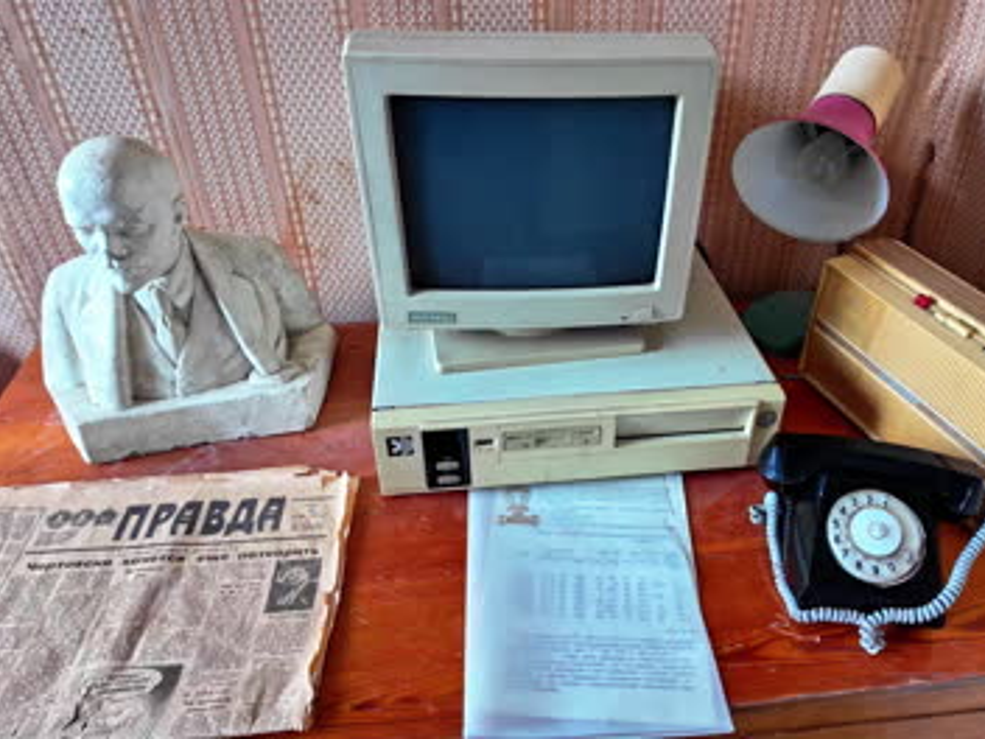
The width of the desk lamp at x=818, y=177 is 170 mm.
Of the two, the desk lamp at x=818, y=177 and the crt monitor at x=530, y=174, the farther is the desk lamp.
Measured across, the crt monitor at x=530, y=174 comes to 321 mm.
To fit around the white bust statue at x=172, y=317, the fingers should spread 275 mm.
